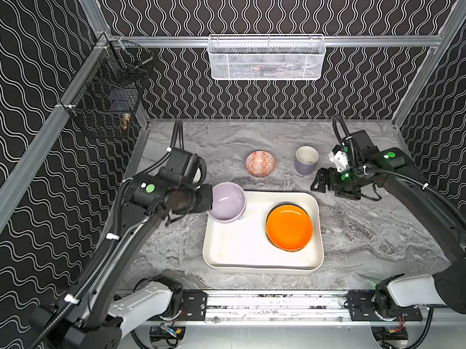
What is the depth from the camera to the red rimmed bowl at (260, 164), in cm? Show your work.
True size ≈ 12.6 cm
Opposite edges: (249, 152), (272, 175)
Apparent size = √((272 − 249)² + (175 − 152)²) = 33 px
Focal length ≈ 260 px
Depth = focal length × true size ÷ apparent size = 260 × 12.6 ÷ 33 = 99.3 cm
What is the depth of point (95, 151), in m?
0.903
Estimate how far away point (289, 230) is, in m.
0.870
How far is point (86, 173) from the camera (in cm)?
85.4
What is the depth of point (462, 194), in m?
0.861
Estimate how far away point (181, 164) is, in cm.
53.6
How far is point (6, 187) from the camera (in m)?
0.557
